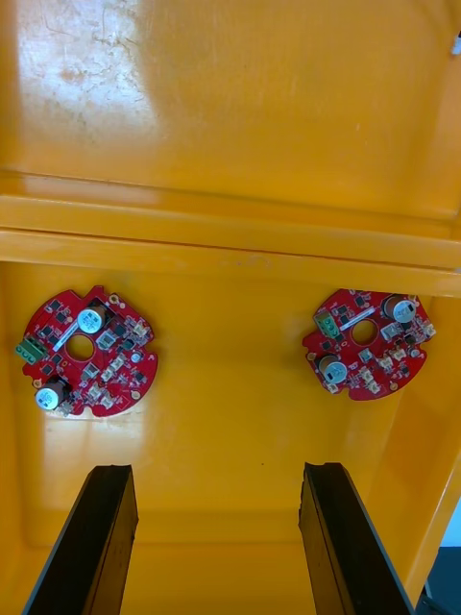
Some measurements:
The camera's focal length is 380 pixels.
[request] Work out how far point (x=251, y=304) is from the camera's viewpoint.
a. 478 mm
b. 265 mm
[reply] b.
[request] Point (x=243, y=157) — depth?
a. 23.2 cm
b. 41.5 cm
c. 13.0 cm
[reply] a.
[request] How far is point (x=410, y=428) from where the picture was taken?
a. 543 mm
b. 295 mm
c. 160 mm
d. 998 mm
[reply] b.
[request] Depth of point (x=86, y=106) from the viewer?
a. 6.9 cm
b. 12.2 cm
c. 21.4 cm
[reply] c.
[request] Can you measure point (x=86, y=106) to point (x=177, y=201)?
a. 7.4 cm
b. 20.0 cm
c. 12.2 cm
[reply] a.
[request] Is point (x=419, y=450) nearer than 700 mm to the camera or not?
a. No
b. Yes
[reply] b.
